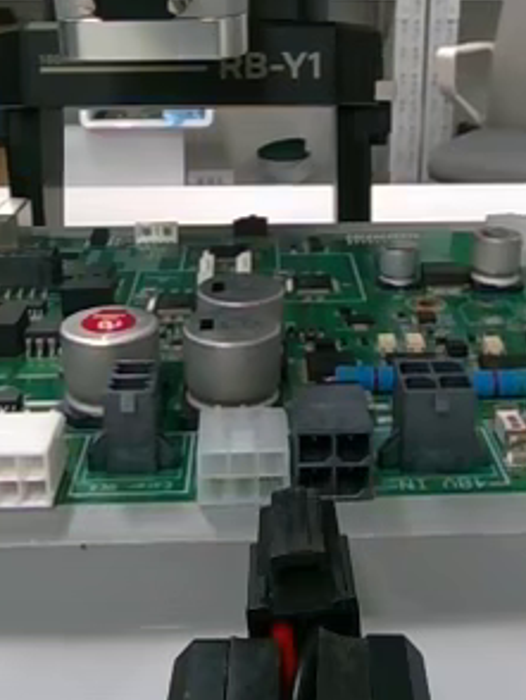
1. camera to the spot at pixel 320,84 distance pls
25.9 centimeters
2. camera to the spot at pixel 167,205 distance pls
79.7 centimeters
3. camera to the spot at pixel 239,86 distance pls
25.5 centimeters
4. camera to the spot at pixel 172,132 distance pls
240.8 centimeters
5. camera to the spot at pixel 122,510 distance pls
15.6 centimeters
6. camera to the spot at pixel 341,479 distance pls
16.0 centimeters
